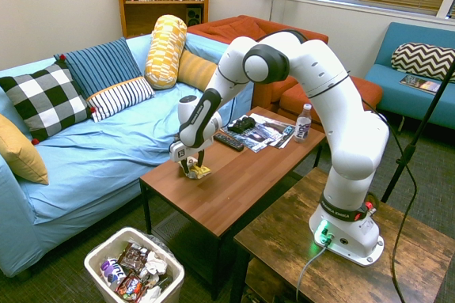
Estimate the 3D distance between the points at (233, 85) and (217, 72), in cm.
6.8
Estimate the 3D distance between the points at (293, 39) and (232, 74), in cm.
19.3
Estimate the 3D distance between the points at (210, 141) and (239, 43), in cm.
52.0
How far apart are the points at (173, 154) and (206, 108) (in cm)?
30.5
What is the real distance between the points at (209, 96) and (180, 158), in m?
0.366
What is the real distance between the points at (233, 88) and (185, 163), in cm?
45.6
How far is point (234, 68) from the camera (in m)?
0.907
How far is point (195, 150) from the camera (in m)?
1.285
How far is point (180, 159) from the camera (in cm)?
125.5
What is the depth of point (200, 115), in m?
1.012
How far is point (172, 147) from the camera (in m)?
1.219
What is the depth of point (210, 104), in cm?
97.9
